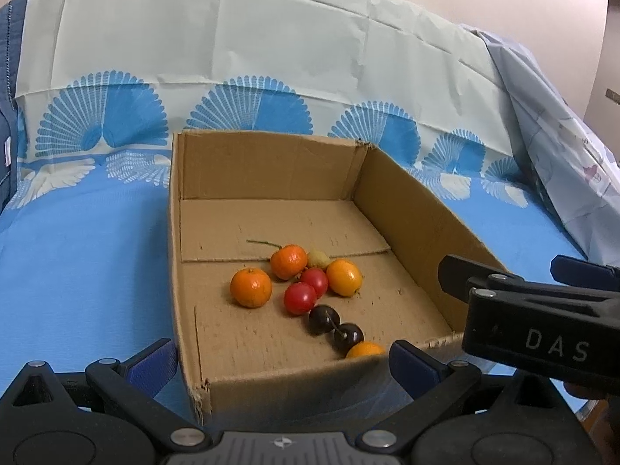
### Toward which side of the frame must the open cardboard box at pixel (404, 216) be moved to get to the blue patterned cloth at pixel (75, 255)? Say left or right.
Left.

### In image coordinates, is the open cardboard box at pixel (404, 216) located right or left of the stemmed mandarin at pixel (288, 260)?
Right.

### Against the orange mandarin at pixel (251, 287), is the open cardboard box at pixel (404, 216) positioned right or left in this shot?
Right.

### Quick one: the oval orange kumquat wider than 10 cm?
Nope.

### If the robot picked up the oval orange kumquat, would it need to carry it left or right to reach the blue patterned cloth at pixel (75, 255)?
Left.

